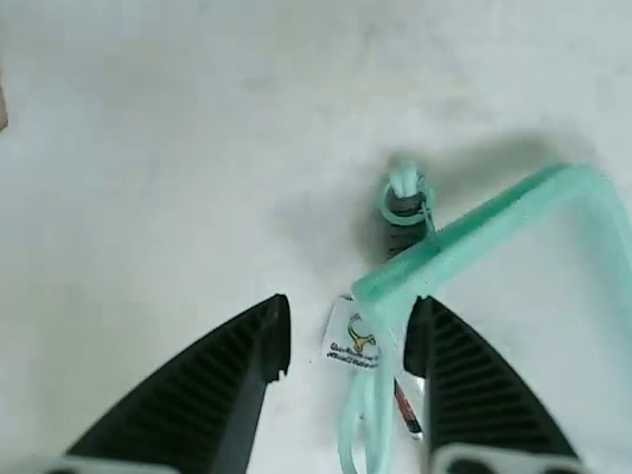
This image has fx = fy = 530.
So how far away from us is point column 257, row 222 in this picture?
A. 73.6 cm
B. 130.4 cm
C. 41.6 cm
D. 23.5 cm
D
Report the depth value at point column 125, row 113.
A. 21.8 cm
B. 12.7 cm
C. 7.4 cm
A
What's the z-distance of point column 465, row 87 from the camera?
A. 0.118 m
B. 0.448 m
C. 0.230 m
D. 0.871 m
C
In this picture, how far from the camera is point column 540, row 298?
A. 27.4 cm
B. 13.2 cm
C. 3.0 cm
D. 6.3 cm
A
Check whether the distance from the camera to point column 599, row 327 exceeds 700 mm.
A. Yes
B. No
B
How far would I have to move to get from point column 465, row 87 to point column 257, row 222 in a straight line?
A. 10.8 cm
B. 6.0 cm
A
